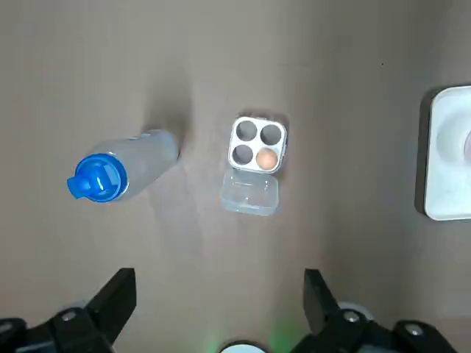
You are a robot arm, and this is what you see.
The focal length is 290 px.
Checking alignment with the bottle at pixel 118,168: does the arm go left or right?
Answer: Left, as far as I can tell.
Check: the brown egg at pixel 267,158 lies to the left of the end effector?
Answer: Nope.
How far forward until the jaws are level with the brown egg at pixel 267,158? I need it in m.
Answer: The brown egg at pixel 267,158: 0.40 metres.
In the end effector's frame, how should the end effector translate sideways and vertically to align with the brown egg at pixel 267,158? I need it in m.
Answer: The alignment correction needed for the brown egg at pixel 267,158 in the tool frame is 0.06 metres to the right and 0.04 metres up.
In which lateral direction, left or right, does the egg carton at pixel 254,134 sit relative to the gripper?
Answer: Right, no doubt.
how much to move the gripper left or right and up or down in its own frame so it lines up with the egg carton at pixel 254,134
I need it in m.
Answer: Move 0.04 metres to the right and 0.09 metres up.
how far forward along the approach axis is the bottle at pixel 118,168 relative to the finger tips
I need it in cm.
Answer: It's 21 centimetres.
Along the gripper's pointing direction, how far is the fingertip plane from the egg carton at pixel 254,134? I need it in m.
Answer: 0.42 metres or so.
